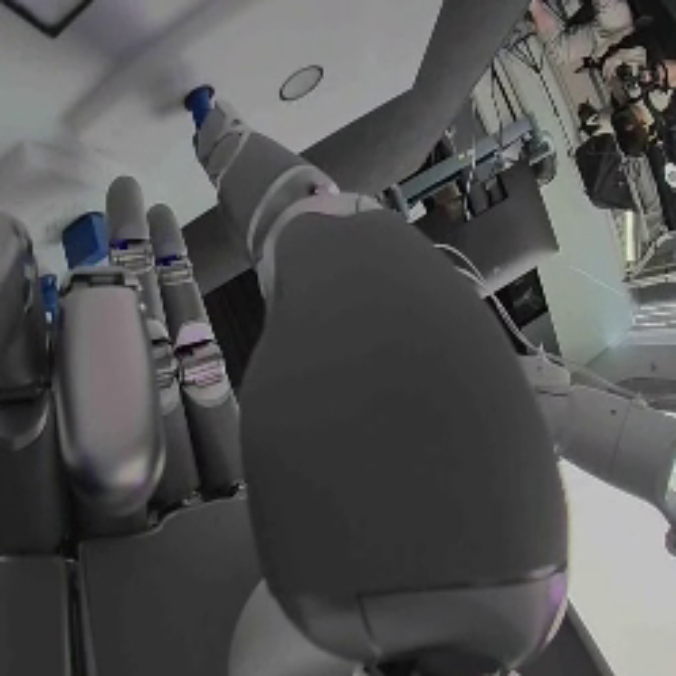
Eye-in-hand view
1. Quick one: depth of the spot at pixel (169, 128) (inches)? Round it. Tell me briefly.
Looks like 5 in.
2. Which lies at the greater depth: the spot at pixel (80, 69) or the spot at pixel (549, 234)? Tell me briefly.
The spot at pixel (549, 234) lies farther out.
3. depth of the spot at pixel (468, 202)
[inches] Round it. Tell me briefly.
It's about 57 in away.
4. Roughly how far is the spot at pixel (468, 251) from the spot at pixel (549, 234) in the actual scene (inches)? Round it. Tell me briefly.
Around 15 in, point to point.
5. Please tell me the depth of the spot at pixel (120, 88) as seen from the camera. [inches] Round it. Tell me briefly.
Looks like 4 in.
